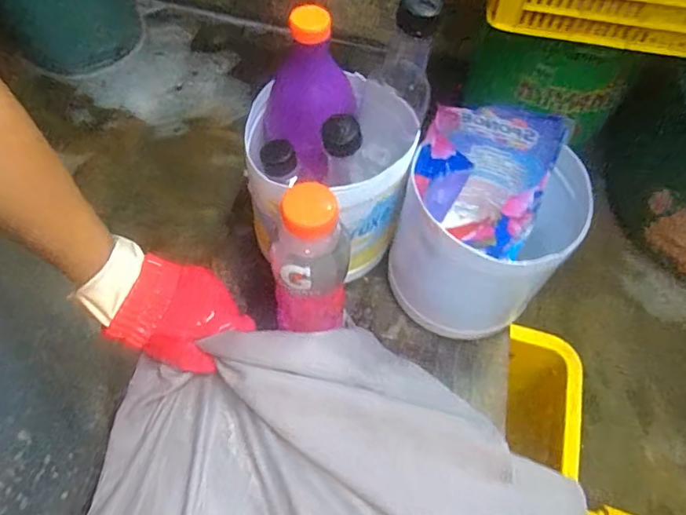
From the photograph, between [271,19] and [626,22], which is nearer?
[626,22]

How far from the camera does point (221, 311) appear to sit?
1.627 ft

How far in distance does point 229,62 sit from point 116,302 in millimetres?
1351

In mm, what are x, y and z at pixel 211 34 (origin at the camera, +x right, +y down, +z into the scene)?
(-425, -721, 1681)

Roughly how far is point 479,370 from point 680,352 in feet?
3.235

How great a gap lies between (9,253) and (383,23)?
4.510ft

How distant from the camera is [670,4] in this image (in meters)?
0.897

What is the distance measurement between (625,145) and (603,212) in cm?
18.6

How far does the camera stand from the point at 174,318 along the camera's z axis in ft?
1.569

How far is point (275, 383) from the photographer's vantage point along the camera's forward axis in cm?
47.0

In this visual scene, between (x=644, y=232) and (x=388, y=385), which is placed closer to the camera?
(x=388, y=385)

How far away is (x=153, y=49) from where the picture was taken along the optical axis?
165.9 centimetres

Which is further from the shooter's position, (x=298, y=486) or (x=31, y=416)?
(x=31, y=416)

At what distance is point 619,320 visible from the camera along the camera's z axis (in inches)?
49.58

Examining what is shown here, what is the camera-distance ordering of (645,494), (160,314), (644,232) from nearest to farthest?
(160,314) → (645,494) → (644,232)

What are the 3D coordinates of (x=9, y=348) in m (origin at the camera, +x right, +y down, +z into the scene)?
(-0.345, 0.094, 0.539)

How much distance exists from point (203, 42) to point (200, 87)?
0.605 feet

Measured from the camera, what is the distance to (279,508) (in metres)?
0.451

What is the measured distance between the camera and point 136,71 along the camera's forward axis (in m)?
1.616

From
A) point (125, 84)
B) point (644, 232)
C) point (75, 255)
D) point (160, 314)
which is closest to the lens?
point (75, 255)

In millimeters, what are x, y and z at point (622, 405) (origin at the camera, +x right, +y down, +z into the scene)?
(627, 331, 1165)

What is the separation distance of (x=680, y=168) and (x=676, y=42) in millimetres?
300

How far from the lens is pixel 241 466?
46.6cm
